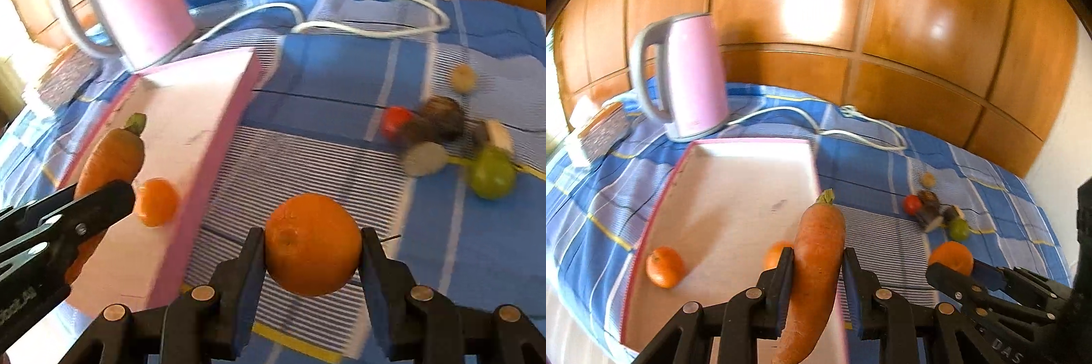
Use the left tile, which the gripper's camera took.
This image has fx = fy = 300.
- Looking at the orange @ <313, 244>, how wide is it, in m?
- Approx. 0.035 metres.
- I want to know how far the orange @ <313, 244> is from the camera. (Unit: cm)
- Approx. 10.1 centimetres.
